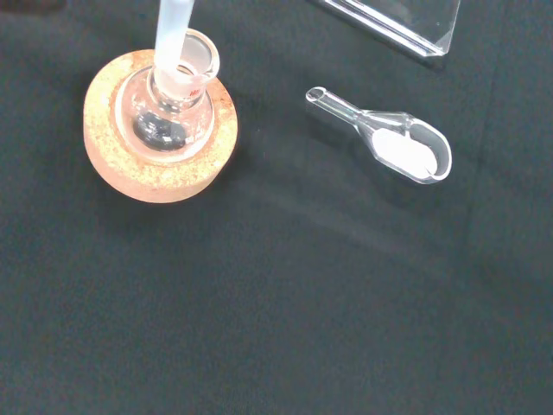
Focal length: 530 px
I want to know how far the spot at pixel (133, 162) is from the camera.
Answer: The depth is 10.5 in.
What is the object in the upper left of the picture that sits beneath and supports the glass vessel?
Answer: It is a round cork ring.
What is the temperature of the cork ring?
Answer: The temperature of the cork ring cannot be determined from the photo.
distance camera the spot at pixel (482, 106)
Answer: Depth: 15.7 in.
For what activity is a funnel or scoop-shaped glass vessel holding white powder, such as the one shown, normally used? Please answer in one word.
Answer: Weighing
